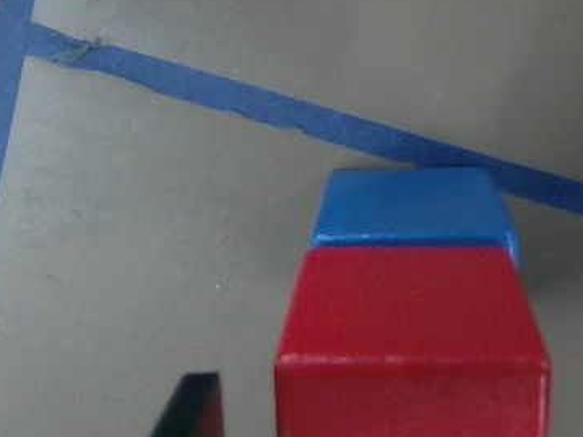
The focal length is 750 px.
Can you tell me the distance from the gripper's fingers to the red block at pixel <413, 380>?
=> 0.029 m.
